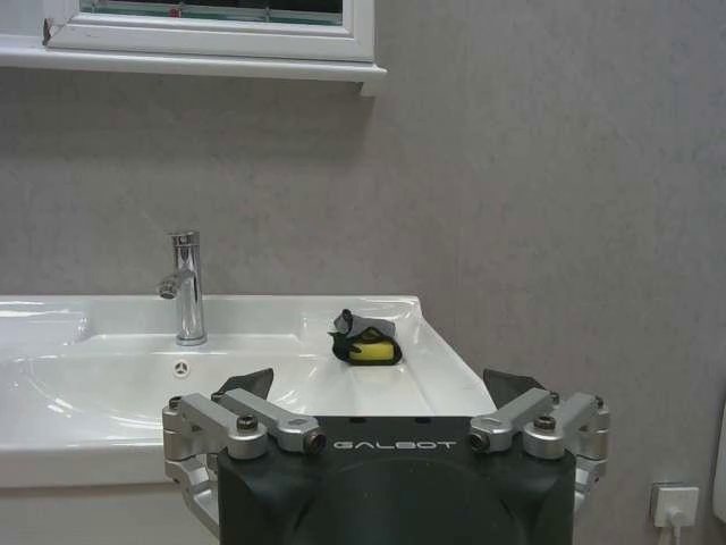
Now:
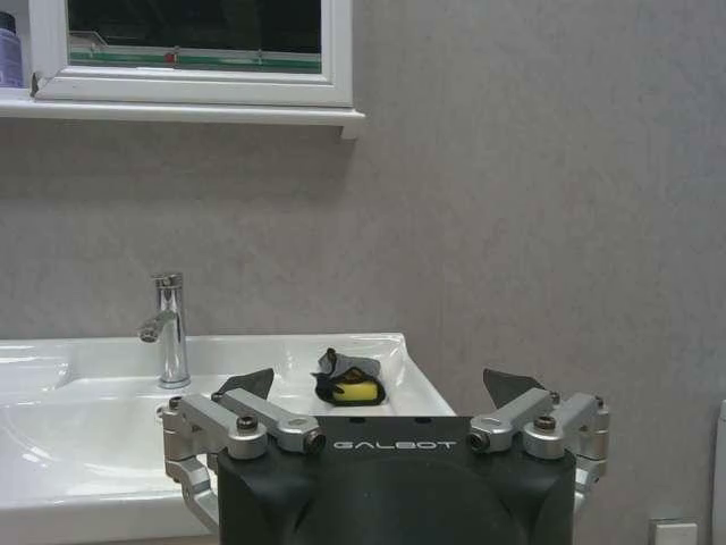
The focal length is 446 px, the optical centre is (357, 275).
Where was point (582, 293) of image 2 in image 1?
[599, 260]
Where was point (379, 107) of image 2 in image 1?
[400, 63]
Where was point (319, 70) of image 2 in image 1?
[339, 22]
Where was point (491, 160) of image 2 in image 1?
[513, 121]
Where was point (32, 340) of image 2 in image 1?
[50, 295]
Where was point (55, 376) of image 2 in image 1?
[74, 331]
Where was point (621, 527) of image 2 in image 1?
[624, 488]
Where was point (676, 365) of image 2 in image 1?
[689, 333]
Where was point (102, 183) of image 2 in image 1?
[116, 138]
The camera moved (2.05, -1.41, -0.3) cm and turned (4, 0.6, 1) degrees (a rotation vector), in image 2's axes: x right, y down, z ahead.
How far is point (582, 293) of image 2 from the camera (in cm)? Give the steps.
In image 1: (599, 260)
Lens distortion: small
Without the rotation = (599, 260) rotated by (-4, -0.6, -1) degrees = (593, 287)
Shift in x = 593 − 582 = 11 px
Pixels from centre = 593 − 357 = 236 px
Depth = (focal length × move right − pixels from centre × move ahead) / shift = (446 × 2.05 − 236 × (-0.3)) / 11 = (914.3 − (-70.8)) / 11 = 985.1 / 11 = 89.6 cm
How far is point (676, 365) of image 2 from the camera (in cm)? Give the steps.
In image 1: (689, 333)
Lens distortion: small
Without the rotation = (689, 333) rotated by (-4, -0.6, -1) degrees = (687, 359)
Shift in x = 687 − 676 = 11 px
Pixels from centre = 687 − 357 = 330 px
Depth = (focal length × move right − pixels from centre × move ahead) / shift = (446 × 2.05 − 330 × (-0.3)) / 11 = (914.3 − (-99)) / 11 = 1013.3 / 11 = 92.1 cm
